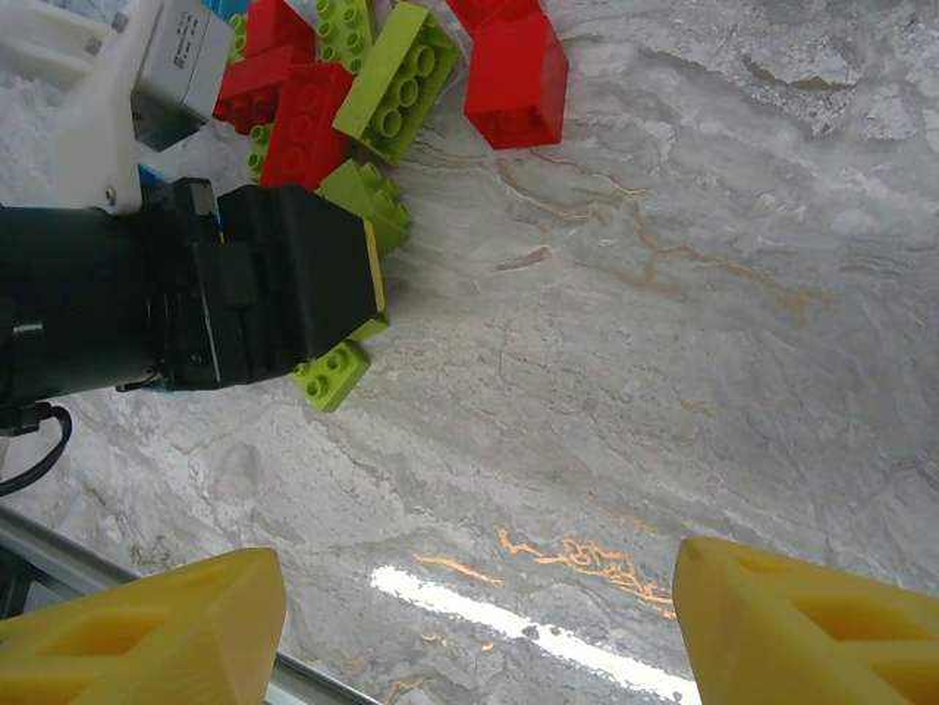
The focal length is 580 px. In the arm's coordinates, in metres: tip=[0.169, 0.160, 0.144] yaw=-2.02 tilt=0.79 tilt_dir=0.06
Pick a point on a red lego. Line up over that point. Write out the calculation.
Red lego: at (308, 147)
Where the gripper would land: (638, 519)
Offset right in the image: about -0.130 m
Offset up in the image: about 0.170 m
Image right, in the arm's axes = (cos(yaw), sin(yaw)) = (cos(-2.02), sin(-2.02)) = (-0.434, -0.901)
Image up, in the arm's axes = (-sin(yaw), cos(yaw)) = (0.901, -0.434)
Move = offset right * image right + offset up * image up = -0.130 * (-0.434, -0.901) + 0.170 * (0.901, -0.434) = (0.210, 0.043) m
Goal = tip + move = (0.169, 0.160) + (0.210, 0.043) = (0.379, 0.203) m
Length of the move = sqrt(0.210^2 + 0.043^2) = 0.214 m
Lined up before moving (within 0.02 m)? 0.214 >= 0.02, so no
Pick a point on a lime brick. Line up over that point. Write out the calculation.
Lime brick: at (396, 88)
Where the gripper would land: (638, 519)
Offset right in the image: about -0.084 m
Offset up in the image: about 0.189 m
Image right, in the arm's axes = (cos(yaw), sin(yaw)) = (cos(-2.02), sin(-2.02)) = (-0.434, -0.901)
Image up, in the arm's axes = (-sin(yaw), cos(yaw)) = (0.901, -0.434)
Move = offset right * image right + offset up * image up = -0.084 * (-0.434, -0.901) + 0.189 * (0.901, -0.434) = (0.207, -0.006) m
Goal = tip + move = (0.169, 0.160) + (0.207, -0.006) = (0.376, 0.154) m
Length of the move = sqrt(0.207^2 + (-0.006)^2) = 0.207 m
Lined up before moving (within 0.02 m)? 0.207 >= 0.02, so no
